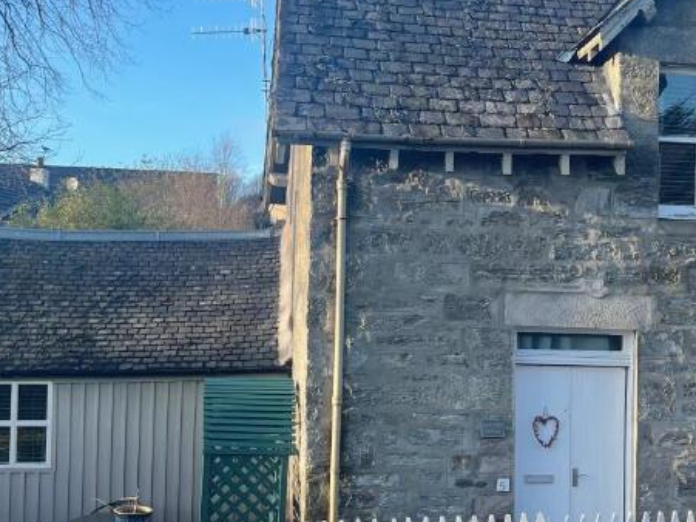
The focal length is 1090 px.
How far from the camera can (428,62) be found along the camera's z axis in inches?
442

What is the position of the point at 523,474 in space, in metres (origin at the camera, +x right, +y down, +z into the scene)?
(1.70, 2.06, 10.42)

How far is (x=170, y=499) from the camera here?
14.5 meters

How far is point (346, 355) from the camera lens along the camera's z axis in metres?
10.2

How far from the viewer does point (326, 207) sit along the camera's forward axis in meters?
10.4

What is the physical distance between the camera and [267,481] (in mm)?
12163

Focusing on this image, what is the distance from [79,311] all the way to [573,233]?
25.3 ft

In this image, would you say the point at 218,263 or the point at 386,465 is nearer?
the point at 386,465

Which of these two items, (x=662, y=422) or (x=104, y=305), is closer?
(x=662, y=422)

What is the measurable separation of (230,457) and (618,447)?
4.37m

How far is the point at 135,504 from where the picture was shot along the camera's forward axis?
40.6 ft

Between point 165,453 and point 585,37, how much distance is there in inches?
300

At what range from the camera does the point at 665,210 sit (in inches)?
418

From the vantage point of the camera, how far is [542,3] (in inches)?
489

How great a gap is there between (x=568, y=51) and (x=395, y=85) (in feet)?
6.83

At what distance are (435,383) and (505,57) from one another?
11.8 ft

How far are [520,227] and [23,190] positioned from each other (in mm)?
38486

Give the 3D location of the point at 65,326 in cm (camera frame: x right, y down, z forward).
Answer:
(-375, 88, 1507)

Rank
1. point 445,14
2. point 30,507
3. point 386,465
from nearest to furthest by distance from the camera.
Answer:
1. point 386,465
2. point 445,14
3. point 30,507

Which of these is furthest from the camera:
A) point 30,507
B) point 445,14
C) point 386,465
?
point 30,507

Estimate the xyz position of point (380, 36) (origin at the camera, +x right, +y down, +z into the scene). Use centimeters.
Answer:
(35, -236, 1154)

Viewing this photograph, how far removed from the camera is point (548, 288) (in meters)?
10.4
